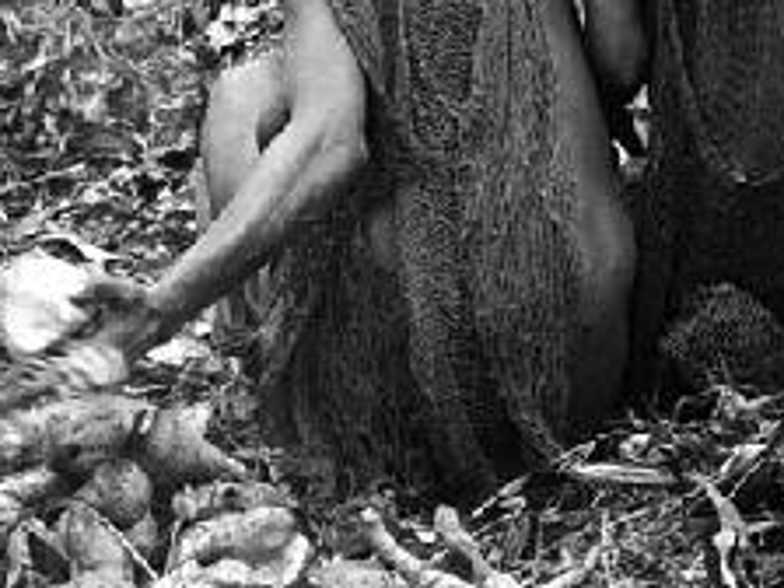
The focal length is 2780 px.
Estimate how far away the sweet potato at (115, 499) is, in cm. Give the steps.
Endpoints: (94, 470), (151, 510)
Real size ≈ 8.7 cm
Size in the image = √((151 - 94)² + (510 - 470)²) = 70 px
Distance from the camera = focal length · real size / size in the image = 2780 · 8.7 / 70 = 345.5 cm
